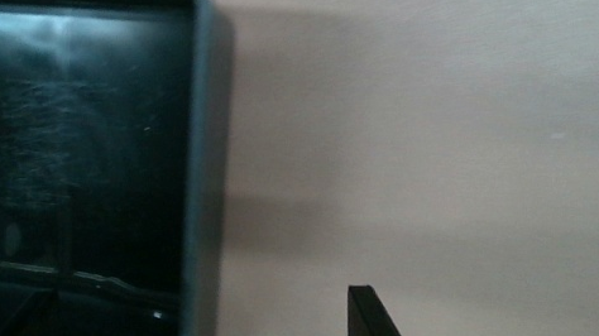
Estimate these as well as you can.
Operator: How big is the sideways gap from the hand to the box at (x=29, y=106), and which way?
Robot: left by 10.1cm
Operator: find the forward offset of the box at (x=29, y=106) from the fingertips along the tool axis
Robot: roughly 10.8cm
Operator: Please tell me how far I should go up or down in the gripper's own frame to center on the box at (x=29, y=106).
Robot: up by 5.4cm
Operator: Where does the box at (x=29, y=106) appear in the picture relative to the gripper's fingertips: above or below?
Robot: above
